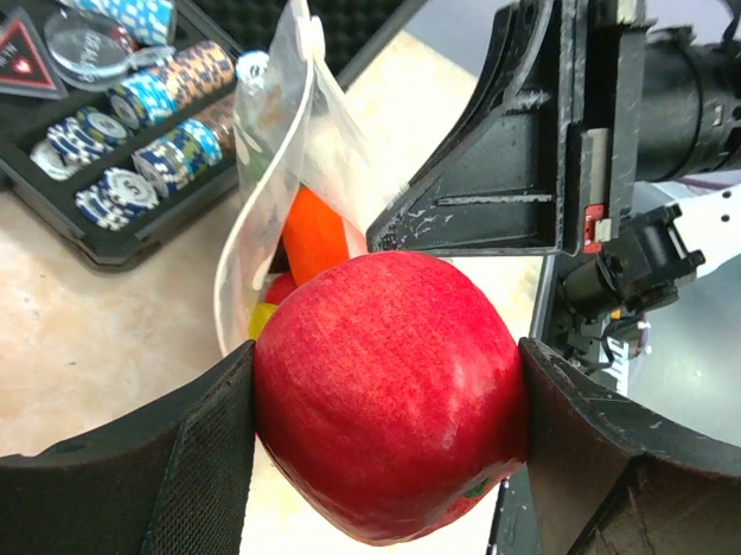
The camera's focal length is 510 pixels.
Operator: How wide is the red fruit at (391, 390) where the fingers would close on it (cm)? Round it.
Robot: 6
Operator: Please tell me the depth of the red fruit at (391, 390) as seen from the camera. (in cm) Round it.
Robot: 11
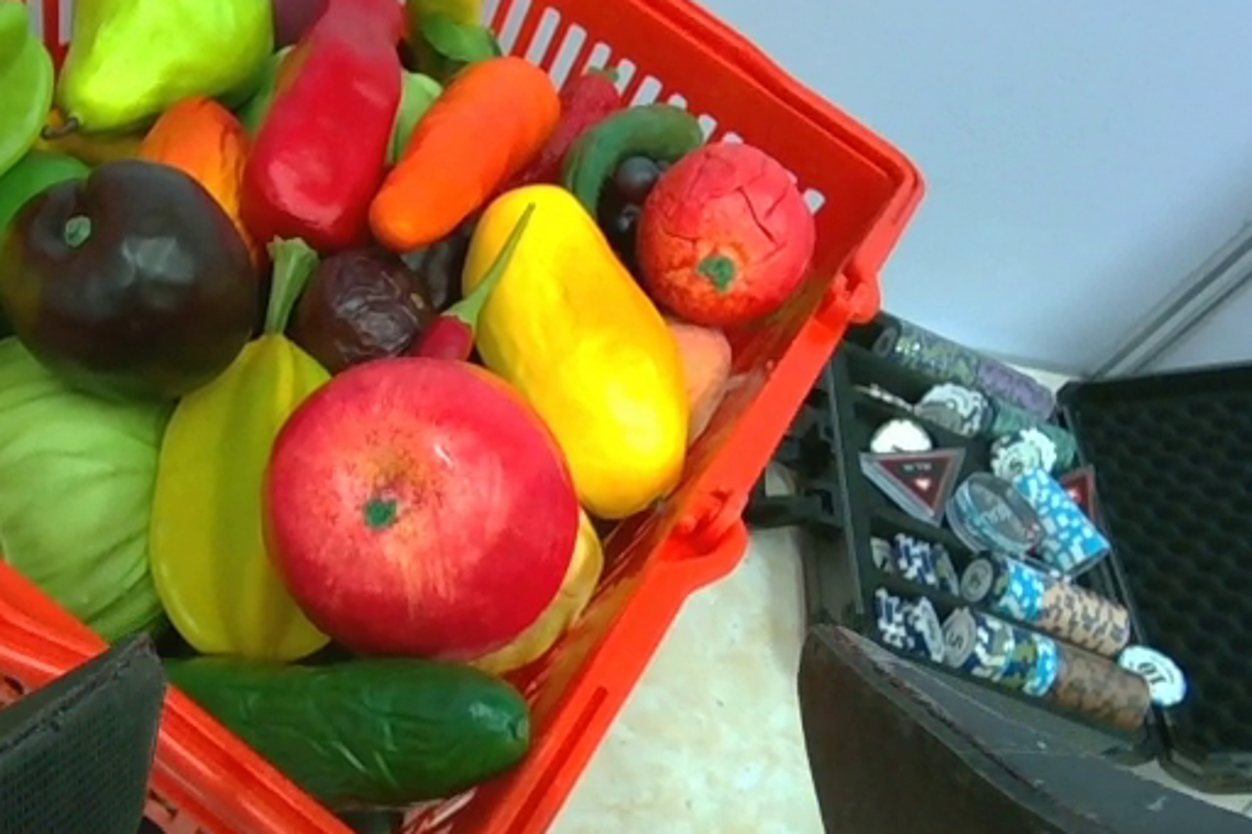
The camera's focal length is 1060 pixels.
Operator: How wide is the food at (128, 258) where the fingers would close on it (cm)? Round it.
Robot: 6
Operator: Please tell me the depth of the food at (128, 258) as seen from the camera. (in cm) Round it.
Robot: 26
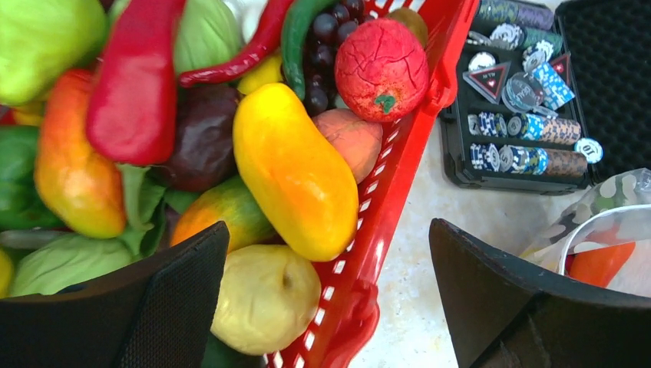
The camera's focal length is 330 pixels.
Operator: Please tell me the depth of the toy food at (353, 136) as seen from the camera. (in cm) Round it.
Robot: 24
